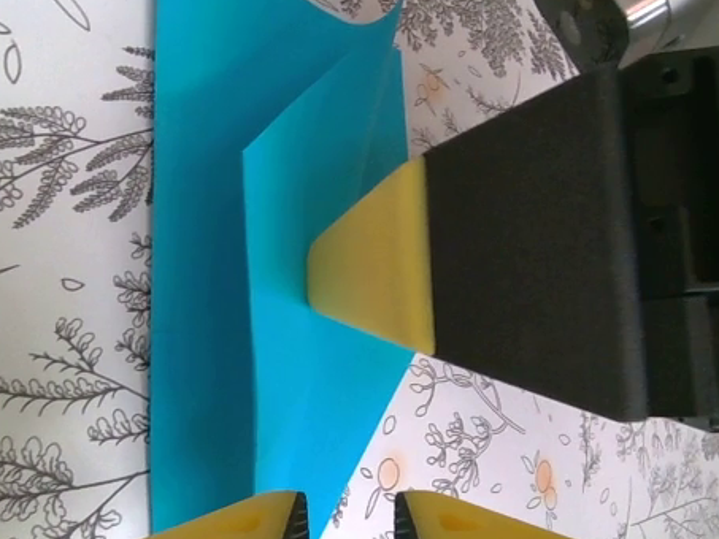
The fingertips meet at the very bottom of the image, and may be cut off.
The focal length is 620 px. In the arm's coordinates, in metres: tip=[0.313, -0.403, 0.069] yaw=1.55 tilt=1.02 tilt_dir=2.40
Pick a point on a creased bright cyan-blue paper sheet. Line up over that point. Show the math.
Creased bright cyan-blue paper sheet: at (269, 393)
Where the gripper would land: (175, 500)
Error right in the picture ≈ 0.020 m
Error up in the picture ≈ 0.022 m
Picture right, in the arm's axes = (cos(yaw), sin(yaw)) = (cos(1.55), sin(1.55)) = (0.021, 1.000)
Picture up, in the arm's axes = (-sin(yaw), cos(yaw)) = (-1.000, 0.021)
Move = error right · picture right + error up · picture up = 0.020 · (0.021, 1.000) + 0.022 · (-1.000, 0.021) = (-0.022, 0.020) m
Goal = tip + move = (0.313, -0.403) + (-0.022, 0.020) = (0.291, -0.383) m
Length of the move = √((-0.022)² + 0.020²) = 0.030 m
Lined up to begin with (within 0.02 m)? 0.030 ≥ 0.02, so no
